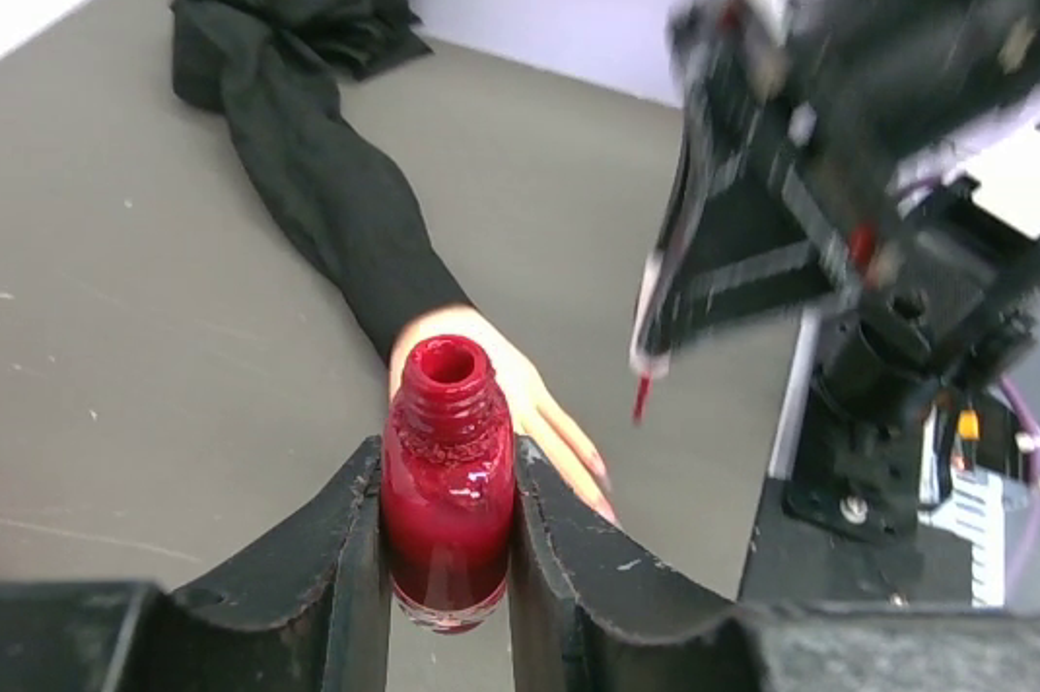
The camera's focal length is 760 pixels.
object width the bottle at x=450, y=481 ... 0.7 in
